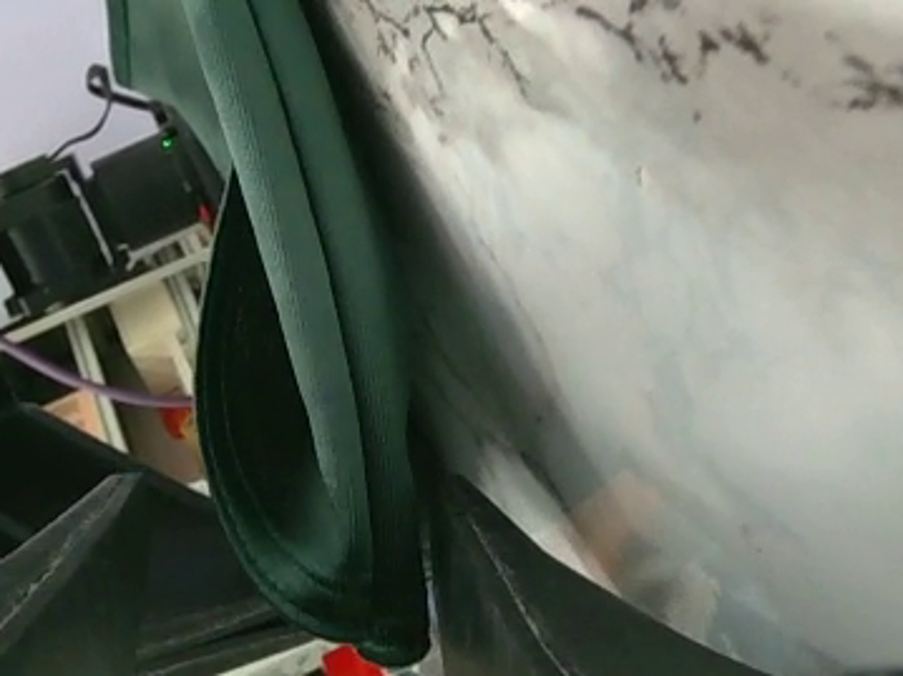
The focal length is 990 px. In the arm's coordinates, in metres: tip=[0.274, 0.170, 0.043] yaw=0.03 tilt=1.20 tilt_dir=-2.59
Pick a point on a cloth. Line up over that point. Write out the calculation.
Cloth: at (305, 360)
Going straight down, the gripper lands at: (368, 458)
Error right in the image: about -0.016 m
Error up in the image: about 0.012 m
Image right, in the arm's axes = (cos(yaw), sin(yaw)) = (cos(0.03), sin(0.03)) = (1.000, 0.030)
Image up, in the arm's axes = (-sin(yaw), cos(yaw)) = (-0.030, 1.000)
Move = error right * image right + error up * image up = -0.016 * (1.000, 0.030) + 0.012 * (-0.030, 1.000) = (-0.016, 0.012) m
Target = tip + move = (0.274, 0.170) + (-0.016, 0.012) = (0.258, 0.182) m
Distance to move = sqrt((-0.016)^2 + 0.012^2) = 0.02000 m
Lined up to begin with (within 0.02 m)? 0.02000 >= 0.02, so no
